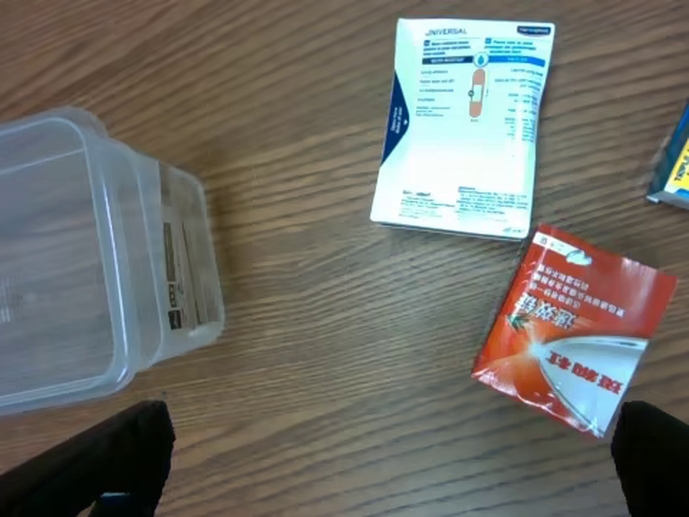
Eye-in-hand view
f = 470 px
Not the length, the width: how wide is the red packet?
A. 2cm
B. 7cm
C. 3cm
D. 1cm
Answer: B.
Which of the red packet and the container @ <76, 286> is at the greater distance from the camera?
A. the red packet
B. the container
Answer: B.
